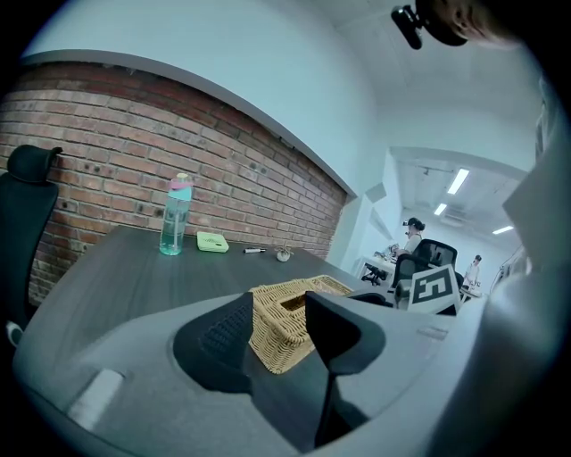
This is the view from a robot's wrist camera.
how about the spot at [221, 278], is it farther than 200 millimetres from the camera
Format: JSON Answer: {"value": true}
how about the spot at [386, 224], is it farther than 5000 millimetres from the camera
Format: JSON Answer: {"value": false}
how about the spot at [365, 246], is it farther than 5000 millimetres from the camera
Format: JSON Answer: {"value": false}
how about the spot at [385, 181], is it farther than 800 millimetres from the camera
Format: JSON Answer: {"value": true}
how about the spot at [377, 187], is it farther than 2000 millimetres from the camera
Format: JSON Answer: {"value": false}
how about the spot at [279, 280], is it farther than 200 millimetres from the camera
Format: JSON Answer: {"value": true}
